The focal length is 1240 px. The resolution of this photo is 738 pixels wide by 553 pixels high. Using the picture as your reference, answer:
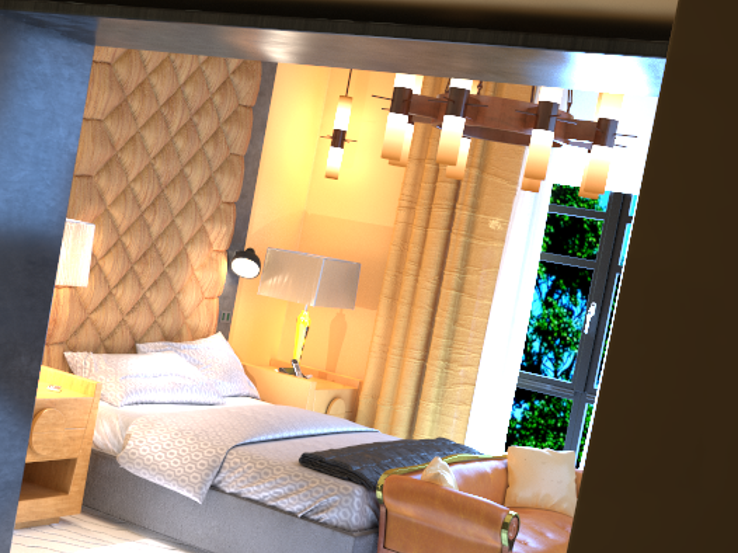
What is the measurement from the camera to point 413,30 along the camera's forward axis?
10.7 feet

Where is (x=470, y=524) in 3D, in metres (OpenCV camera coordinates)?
(0.41, 1.02, 5.15)

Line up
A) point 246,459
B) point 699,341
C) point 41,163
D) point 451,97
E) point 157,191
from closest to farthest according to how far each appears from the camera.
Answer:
point 699,341, point 41,163, point 451,97, point 246,459, point 157,191

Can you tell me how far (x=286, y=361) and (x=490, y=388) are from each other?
1.50 metres

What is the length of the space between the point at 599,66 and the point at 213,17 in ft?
3.62

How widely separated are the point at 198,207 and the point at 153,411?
4.87 feet

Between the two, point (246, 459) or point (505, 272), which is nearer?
point (246, 459)

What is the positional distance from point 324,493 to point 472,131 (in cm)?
185

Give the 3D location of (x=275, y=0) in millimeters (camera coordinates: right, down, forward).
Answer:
(-265, -780, 3534)

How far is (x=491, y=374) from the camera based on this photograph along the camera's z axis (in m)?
7.52

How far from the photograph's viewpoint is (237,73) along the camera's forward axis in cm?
732

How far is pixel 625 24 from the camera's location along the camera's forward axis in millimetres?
3102

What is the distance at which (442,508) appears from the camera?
5208 millimetres

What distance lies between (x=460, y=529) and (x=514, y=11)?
265 centimetres

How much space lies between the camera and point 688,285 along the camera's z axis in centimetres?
235

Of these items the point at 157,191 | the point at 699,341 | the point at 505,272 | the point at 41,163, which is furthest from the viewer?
the point at 505,272

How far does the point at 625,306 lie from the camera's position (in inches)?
94.5

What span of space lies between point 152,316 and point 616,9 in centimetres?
450

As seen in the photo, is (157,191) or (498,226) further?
(498,226)

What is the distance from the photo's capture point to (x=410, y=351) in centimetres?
769

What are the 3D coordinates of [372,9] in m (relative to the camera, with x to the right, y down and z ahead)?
(0.01, -0.73, 3.43)

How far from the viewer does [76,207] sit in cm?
628

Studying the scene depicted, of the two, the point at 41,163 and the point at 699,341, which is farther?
the point at 41,163
